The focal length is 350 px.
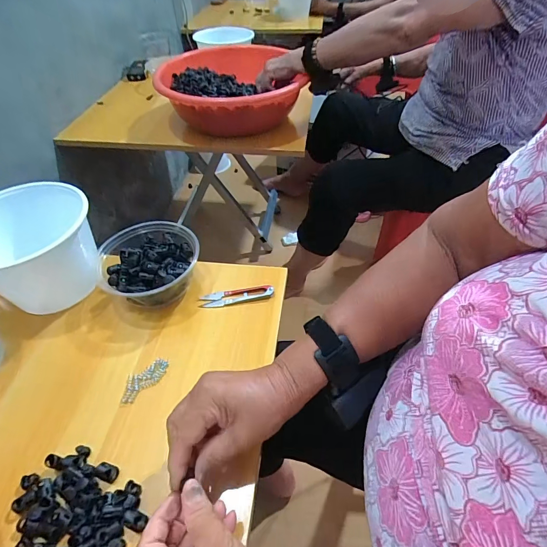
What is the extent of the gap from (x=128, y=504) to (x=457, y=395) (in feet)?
0.97

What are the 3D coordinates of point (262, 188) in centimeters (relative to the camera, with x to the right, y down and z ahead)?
(-4.0, -32.2, 132.8)

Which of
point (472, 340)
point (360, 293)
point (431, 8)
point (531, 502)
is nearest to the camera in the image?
point (531, 502)

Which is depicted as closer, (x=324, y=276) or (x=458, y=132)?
(x=458, y=132)

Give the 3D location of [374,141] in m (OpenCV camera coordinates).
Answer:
(0.311, -0.406, 1.082)

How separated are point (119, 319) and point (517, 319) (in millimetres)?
434

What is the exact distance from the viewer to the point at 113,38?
95.5 centimetres

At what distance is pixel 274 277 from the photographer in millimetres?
504

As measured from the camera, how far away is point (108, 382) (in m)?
0.41

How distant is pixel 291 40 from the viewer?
1375mm

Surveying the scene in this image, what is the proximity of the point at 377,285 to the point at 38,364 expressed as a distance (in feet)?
1.33

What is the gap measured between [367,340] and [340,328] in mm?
29

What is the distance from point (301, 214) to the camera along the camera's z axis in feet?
4.54

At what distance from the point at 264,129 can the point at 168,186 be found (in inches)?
23.77

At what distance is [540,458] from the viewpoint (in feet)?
0.58

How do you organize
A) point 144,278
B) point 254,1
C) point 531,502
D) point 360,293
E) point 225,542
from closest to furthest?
1. point 531,502
2. point 225,542
3. point 360,293
4. point 144,278
5. point 254,1

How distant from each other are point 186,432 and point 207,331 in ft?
0.56

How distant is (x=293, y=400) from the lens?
1.031 feet

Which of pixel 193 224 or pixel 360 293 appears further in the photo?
pixel 193 224

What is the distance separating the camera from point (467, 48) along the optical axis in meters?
0.71

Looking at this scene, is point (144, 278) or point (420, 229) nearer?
point (420, 229)

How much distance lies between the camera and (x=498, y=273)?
23.5 cm

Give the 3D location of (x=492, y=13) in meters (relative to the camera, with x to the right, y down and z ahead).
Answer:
(0.399, -0.473, 0.639)
